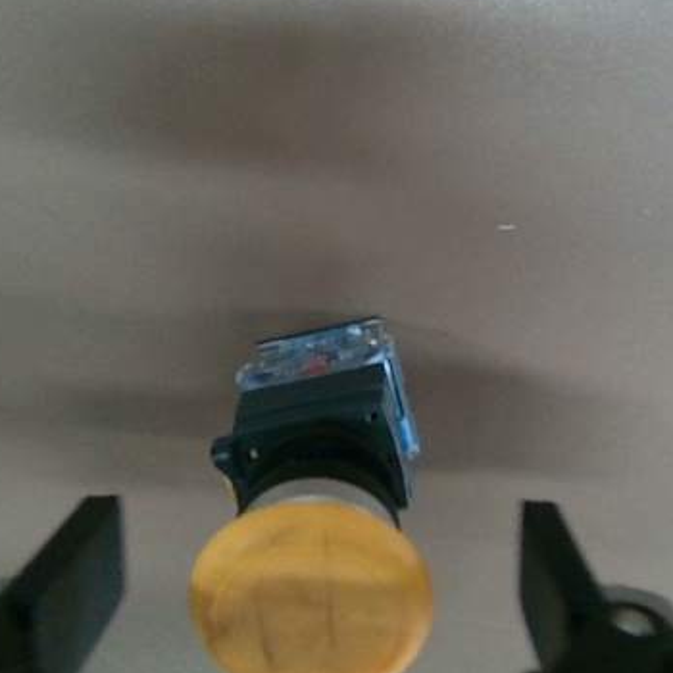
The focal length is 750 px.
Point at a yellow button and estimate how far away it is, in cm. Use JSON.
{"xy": [314, 606], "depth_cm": 11.4}
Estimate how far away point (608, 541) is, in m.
0.205
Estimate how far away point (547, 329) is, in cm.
18.5
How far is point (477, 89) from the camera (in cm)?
16.6
